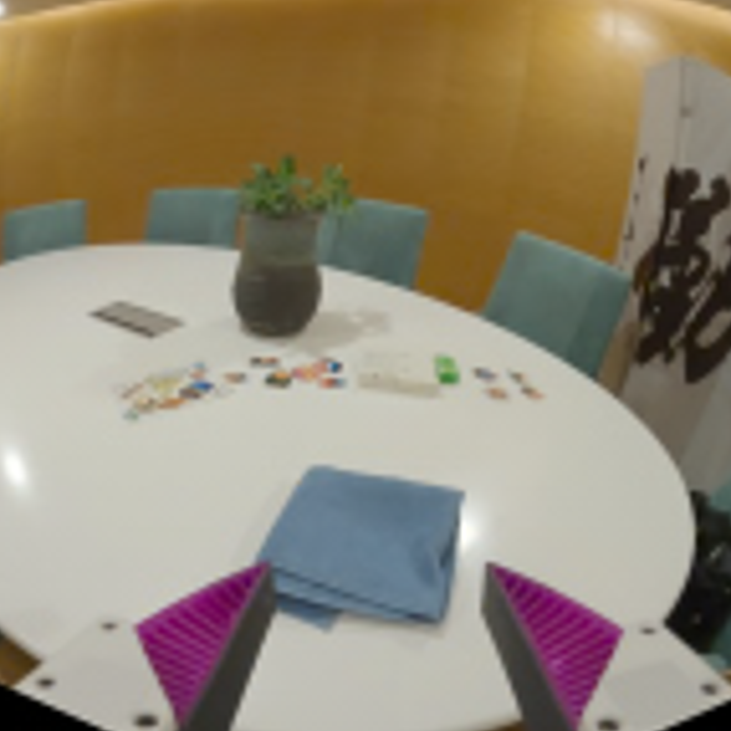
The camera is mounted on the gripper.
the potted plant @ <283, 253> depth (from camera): 0.909 meters
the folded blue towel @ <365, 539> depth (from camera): 0.474 meters
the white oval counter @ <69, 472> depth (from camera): 0.531 meters
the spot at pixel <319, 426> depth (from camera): 0.712 meters
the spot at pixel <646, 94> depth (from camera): 1.252 meters
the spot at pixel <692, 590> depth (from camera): 0.564 meters
